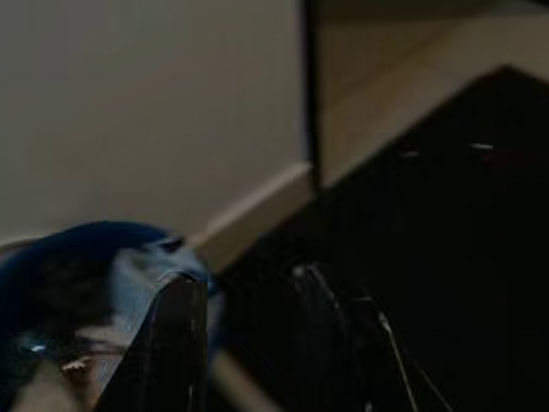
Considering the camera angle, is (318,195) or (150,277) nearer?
(150,277)

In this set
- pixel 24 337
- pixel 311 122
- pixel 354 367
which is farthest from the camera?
pixel 311 122

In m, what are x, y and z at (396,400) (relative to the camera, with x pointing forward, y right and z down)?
(0.075, 0.014, 0.022)

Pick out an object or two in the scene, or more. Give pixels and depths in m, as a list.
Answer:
- blue bin (46, 334): 0.711 m

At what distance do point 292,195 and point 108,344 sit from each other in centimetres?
47.8

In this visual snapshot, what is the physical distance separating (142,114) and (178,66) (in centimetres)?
7.6

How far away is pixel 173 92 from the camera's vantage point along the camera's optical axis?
81.6 centimetres

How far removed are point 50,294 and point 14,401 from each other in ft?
0.405

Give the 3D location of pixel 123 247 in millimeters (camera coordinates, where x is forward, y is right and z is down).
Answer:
(787, -187, 51)

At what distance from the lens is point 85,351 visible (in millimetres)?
724

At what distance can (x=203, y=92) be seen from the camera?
2.793 feet

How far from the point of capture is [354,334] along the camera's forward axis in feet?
0.272

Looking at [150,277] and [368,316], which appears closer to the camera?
[368,316]

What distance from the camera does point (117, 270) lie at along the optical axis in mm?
761

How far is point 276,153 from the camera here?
103.7 cm

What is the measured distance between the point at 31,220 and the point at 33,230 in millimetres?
14

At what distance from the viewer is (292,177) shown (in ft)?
3.584

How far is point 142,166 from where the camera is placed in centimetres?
84.6
